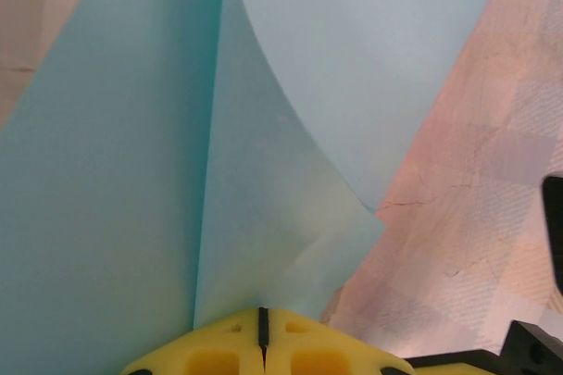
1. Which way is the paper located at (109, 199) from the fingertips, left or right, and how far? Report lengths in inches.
1.0 in left
